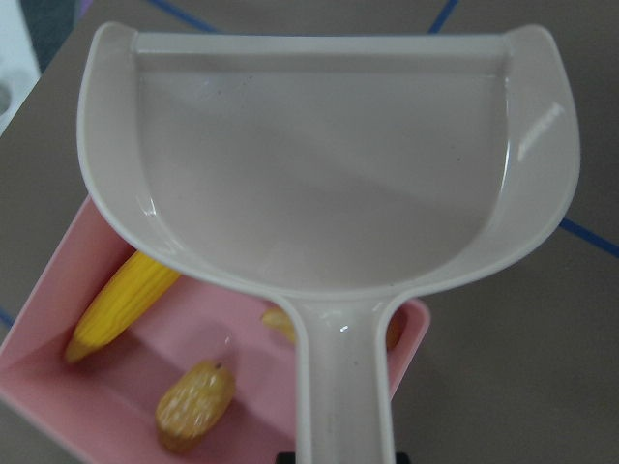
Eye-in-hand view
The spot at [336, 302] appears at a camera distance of 16.1 centimetres.
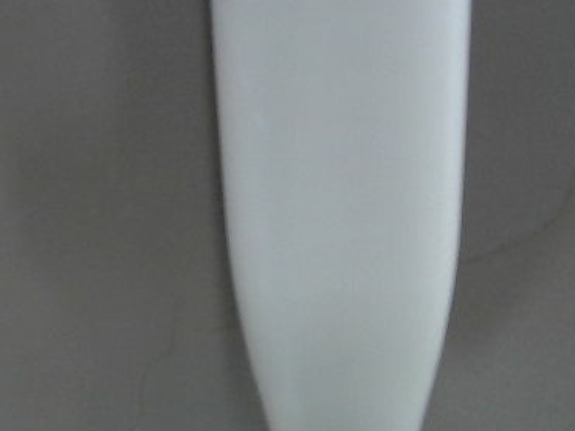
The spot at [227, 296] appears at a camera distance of 18.8 centimetres.
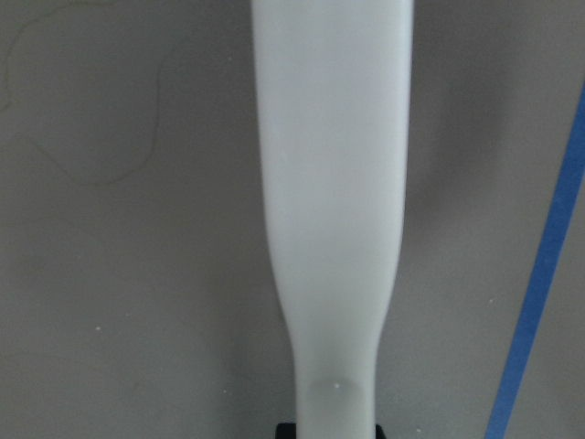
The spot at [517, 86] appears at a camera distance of 15.8 centimetres.
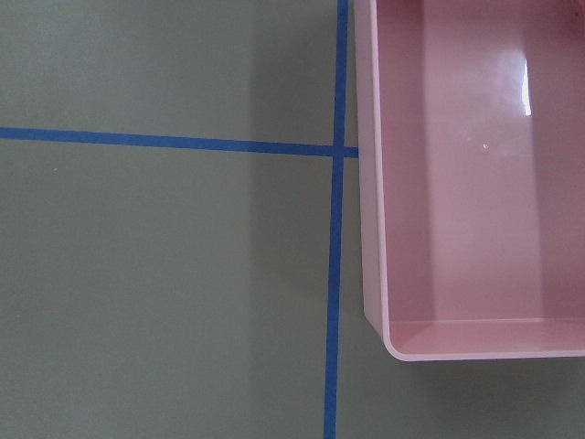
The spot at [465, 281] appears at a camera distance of 36.4 centimetres.
